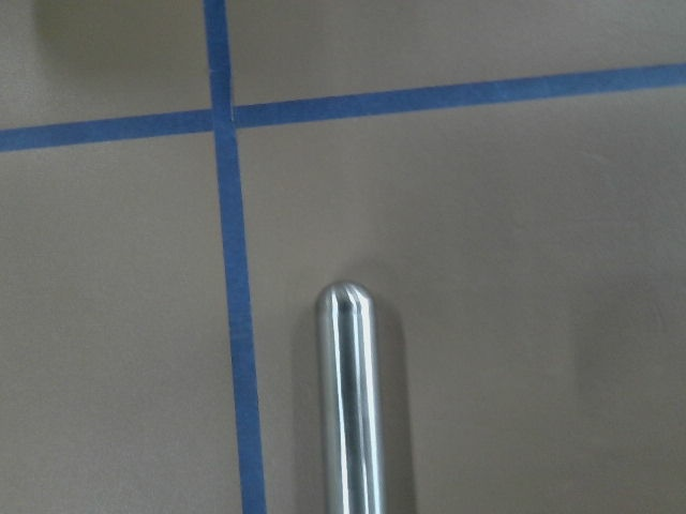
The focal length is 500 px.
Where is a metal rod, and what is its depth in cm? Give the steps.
Pixel: (354, 443)
Edges: (323, 399), (378, 397)
Size in pixels = √((378 − 323)² + (399 − 397)²) = 55 px
Physical size ≈ 2.2 cm
Depth = focal length × physical size / size in pixels = 500 × 2.2 / 55 = 20.0 cm
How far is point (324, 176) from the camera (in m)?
0.211
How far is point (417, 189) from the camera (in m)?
0.209
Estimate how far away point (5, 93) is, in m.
0.217
